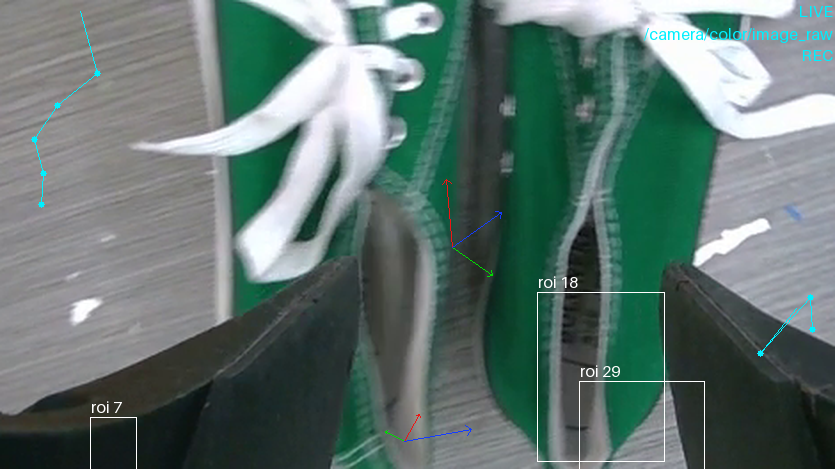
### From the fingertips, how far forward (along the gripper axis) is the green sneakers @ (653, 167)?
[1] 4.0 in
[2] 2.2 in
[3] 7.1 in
[2]

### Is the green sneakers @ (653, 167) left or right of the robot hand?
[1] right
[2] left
[1]

